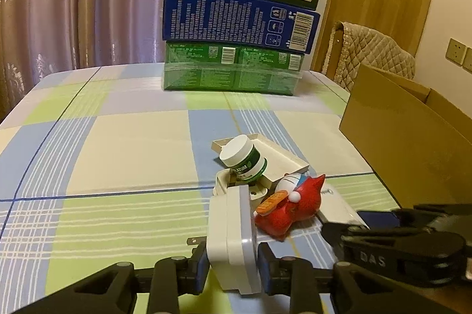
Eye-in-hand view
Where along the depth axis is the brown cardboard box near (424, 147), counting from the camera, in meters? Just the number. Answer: 0.230
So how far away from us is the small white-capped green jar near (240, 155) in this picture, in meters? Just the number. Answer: 0.210
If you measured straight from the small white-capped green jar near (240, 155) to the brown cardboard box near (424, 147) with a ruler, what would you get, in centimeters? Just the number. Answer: 22.0
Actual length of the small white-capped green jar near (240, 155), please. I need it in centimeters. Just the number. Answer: 4.3
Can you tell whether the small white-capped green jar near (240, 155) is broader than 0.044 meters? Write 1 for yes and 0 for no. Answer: 0
